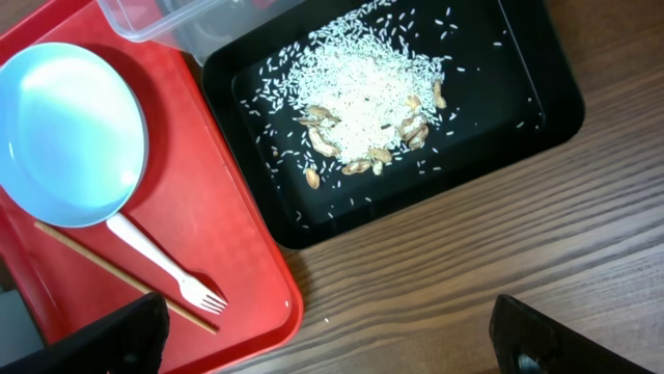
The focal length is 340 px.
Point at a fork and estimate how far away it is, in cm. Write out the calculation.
Position in the image: (197, 294)
Endpoints: (109, 219), (220, 312)
Size in the image = √((220 − 109)² + (312 − 219)²) = 145 px
Actual size ≈ 15.3 cm
Distance = focal length × actual size / size in the image = 340 × 15.3 / 145 = 35.9 cm
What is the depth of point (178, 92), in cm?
33.3
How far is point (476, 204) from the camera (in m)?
0.305
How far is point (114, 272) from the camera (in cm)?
36.9
